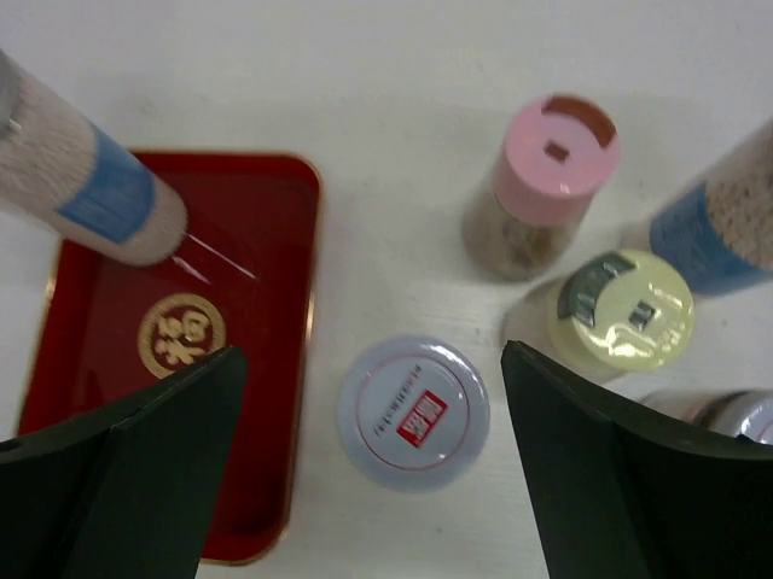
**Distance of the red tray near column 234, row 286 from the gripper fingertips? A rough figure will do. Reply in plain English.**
From the end effector fingertips to the red tray near column 234, row 286 it is 0.18 m.

